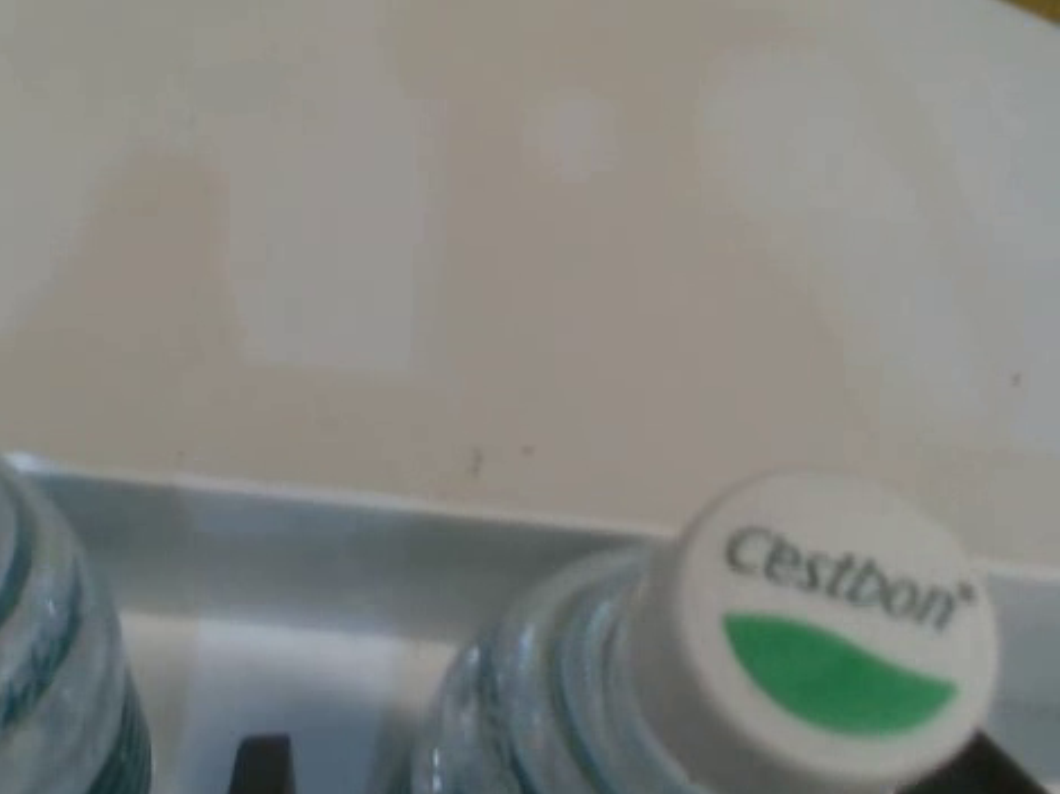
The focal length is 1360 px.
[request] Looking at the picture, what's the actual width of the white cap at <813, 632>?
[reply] 3.4 centimeters
